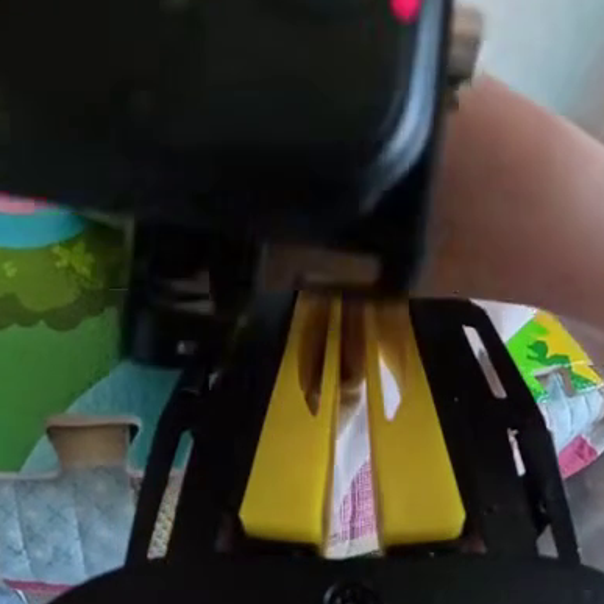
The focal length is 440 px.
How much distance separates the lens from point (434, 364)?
0.282 feet

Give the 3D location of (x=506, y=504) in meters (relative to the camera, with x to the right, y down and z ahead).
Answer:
(0.032, 0.033, 0.062)

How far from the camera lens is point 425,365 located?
0.086 meters

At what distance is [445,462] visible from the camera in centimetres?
7.0

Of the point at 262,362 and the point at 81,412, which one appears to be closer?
the point at 262,362

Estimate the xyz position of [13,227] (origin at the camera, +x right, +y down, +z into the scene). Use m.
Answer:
(-0.179, -0.041, 0.238)

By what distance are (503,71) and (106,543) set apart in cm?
149.3

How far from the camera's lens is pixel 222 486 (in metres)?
0.070

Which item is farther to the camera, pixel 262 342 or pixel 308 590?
pixel 262 342

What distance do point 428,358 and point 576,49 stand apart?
1.706 meters

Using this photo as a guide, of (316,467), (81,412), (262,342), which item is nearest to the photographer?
(316,467)

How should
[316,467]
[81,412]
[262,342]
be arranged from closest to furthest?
[316,467], [262,342], [81,412]

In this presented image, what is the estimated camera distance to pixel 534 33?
3.588 feet

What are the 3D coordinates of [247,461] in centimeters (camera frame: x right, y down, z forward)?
(-1.0, 2.8, 7.4)

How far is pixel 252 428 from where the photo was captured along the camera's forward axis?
0.259 ft

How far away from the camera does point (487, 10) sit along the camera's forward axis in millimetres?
996

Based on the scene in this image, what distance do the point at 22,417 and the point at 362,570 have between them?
0.587ft

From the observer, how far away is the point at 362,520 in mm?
237

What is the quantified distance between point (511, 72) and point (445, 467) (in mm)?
1504

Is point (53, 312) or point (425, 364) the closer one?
point (425, 364)

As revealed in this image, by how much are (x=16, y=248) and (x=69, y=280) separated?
41 millimetres

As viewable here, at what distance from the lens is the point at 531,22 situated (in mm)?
1062
